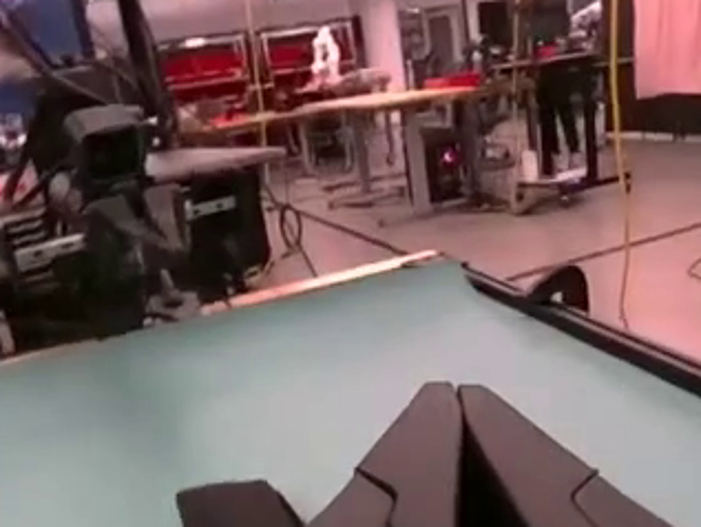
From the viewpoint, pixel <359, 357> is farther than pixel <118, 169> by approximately 95 mm.
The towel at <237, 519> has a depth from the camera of 418 mm.
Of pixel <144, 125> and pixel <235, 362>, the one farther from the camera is pixel <235, 362>.
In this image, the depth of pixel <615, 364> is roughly 555 mm.
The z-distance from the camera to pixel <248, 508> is 428 mm.
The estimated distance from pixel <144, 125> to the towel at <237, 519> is 304 mm.
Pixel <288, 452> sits 501 mm from the camera.
